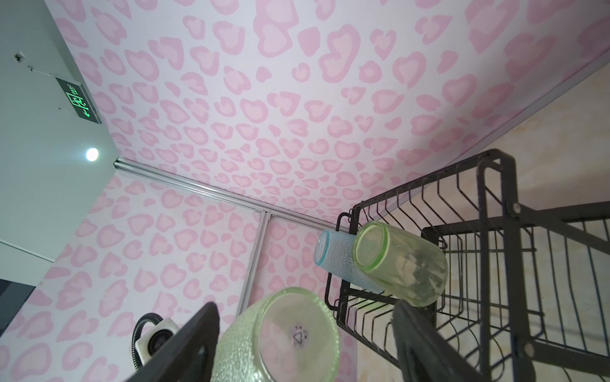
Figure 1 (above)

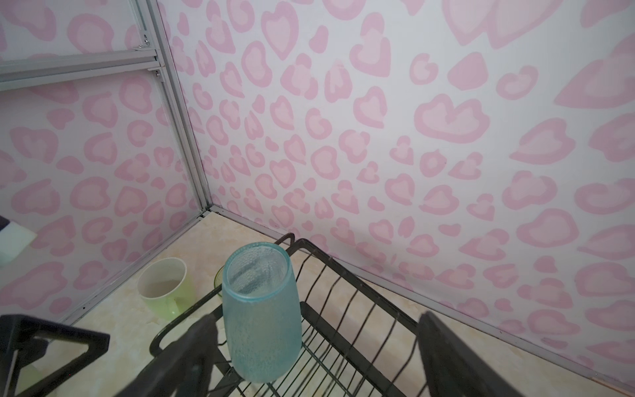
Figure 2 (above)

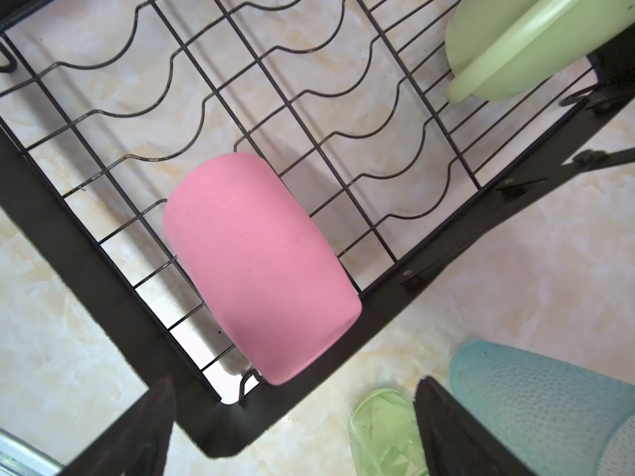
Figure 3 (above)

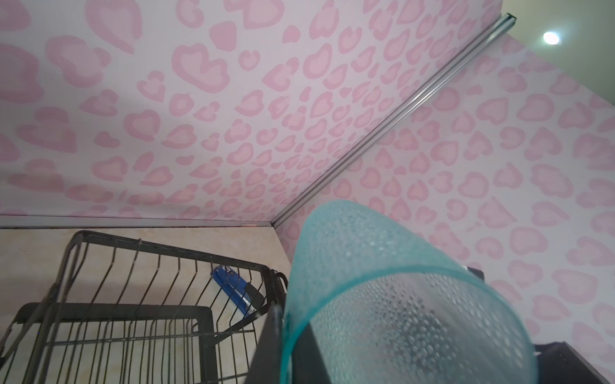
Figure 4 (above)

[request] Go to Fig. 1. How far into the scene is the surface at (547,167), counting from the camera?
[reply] 13.9 in
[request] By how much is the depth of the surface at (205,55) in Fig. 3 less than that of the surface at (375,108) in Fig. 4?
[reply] 21.5 in
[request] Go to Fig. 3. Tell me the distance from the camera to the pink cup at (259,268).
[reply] 5.0 in
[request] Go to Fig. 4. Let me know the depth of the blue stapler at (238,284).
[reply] 23.5 in
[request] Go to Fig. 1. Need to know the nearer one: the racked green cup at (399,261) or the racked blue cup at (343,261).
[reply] The racked green cup
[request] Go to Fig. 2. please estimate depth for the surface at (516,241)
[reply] 15.2 in
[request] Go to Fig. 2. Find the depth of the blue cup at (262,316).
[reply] 7.1 in
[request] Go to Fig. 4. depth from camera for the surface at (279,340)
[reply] 2.9 in
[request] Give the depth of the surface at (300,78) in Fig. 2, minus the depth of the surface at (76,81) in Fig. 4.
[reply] 4.8 in
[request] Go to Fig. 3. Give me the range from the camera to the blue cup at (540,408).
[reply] 6.9 in
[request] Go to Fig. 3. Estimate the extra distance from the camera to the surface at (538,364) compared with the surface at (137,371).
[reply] 2.6 in
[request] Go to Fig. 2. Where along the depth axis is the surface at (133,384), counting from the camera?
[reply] 2.4 in
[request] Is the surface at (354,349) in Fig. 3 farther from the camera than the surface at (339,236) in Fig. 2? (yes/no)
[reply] No
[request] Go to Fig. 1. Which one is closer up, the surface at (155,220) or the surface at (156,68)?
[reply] The surface at (156,68)
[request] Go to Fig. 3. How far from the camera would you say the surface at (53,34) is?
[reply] 7.0 in
